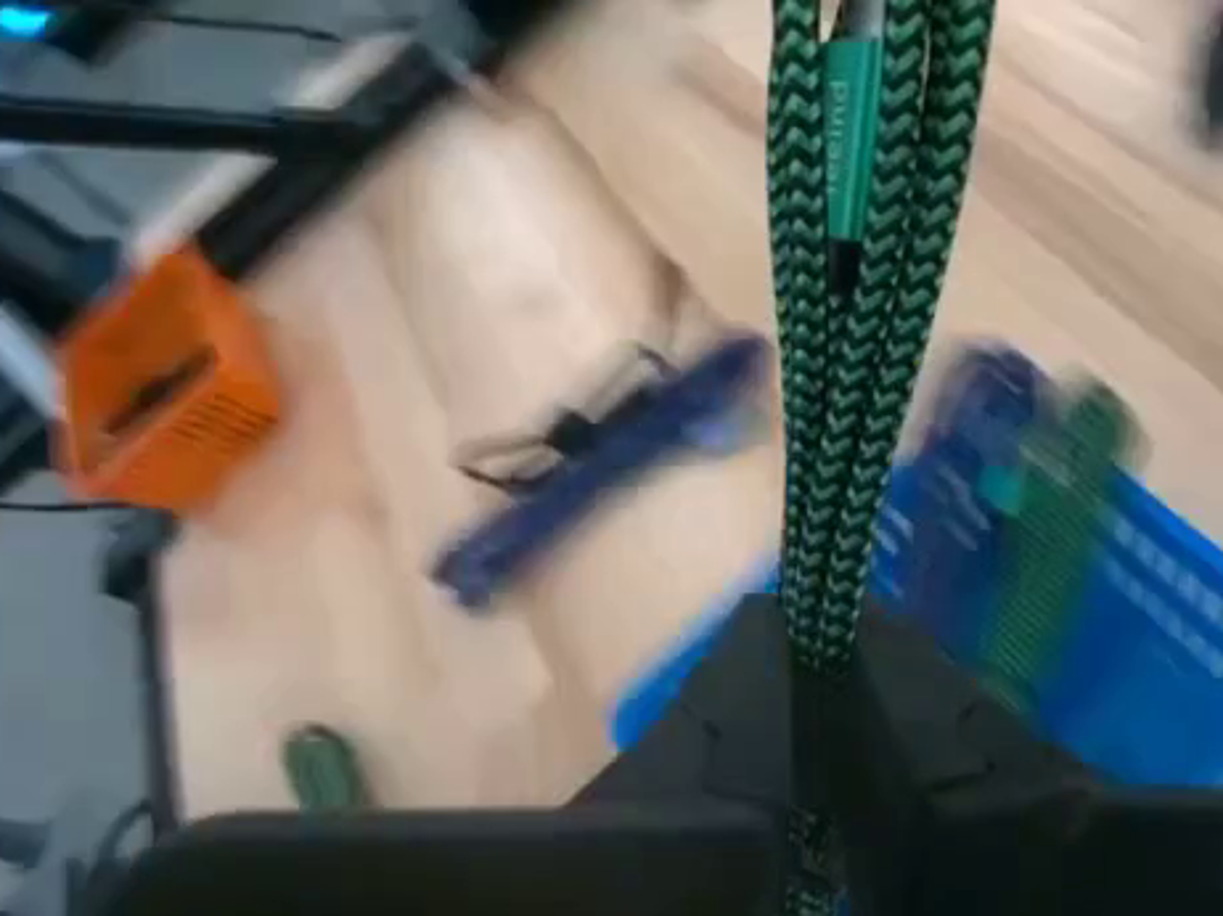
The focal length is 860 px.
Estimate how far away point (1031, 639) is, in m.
0.217
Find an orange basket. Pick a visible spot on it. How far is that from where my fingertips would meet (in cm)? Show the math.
Where the fingertips would meet: pixel (801, 630), depth ≈ 10.9 cm
Orange basket: pixel (173, 398), depth ≈ 47.3 cm
Forward = object depth - fingertip depth = 47.3 - 10.9 = 36.4 cm
Right of the fingertips ≈ -31.2 cm
Down from the fingertips ≈ -6.6 cm
Straight-line distance = √(forward² + right² + down²) = √(36.4² + (-31.2)² + (-6.6)²) = 48.4 cm
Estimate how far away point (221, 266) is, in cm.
56.8
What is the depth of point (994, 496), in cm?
22.6
